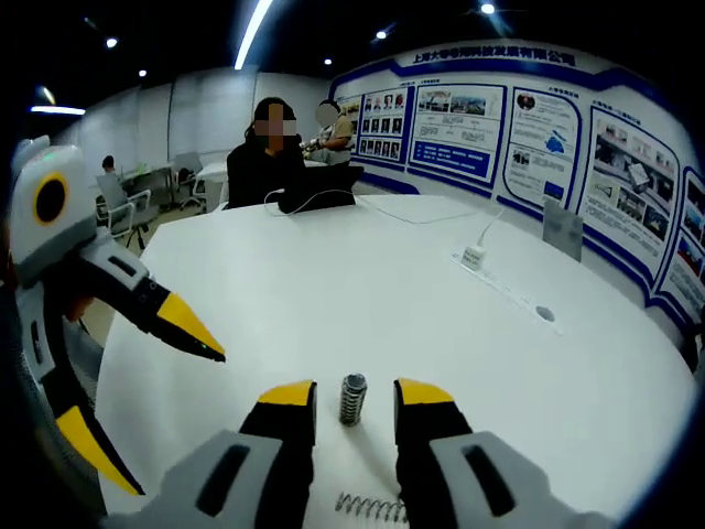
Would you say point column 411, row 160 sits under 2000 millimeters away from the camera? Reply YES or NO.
NO
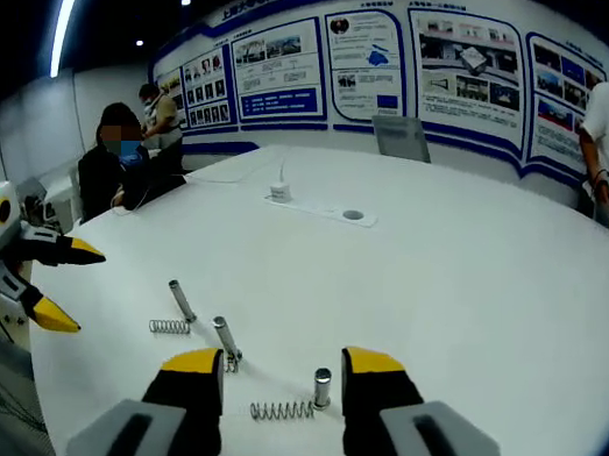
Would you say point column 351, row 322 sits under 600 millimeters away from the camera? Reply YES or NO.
YES
